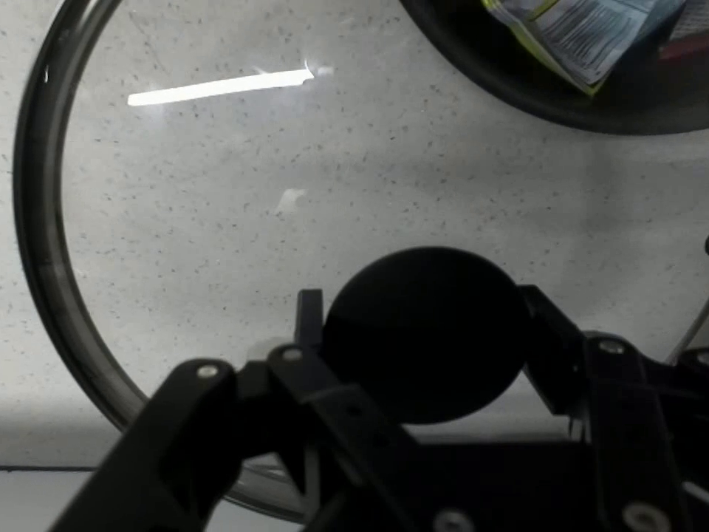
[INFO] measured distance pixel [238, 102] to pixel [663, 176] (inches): 9.8
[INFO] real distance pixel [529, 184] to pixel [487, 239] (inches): 1.7
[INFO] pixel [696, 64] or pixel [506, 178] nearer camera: pixel [696, 64]
